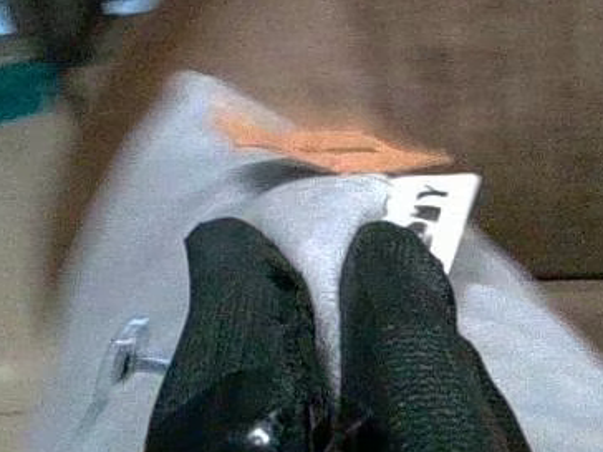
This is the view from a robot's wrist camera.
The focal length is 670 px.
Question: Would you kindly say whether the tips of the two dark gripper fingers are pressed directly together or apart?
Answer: The tips of the two gripper fingers are apart.

Question: How far is the white label near (438, 211) from me, looking through this camera, in centimeters? Leave out the unit.
Answer: 10.8

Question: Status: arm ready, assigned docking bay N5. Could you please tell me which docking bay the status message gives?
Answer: The assigned docking bay is N5.

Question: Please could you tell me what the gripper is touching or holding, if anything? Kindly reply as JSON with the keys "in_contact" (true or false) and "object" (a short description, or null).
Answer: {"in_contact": true, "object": "pale greyish-white soft-looking material"}

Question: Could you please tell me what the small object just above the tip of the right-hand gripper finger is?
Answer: A white label with dark lettering

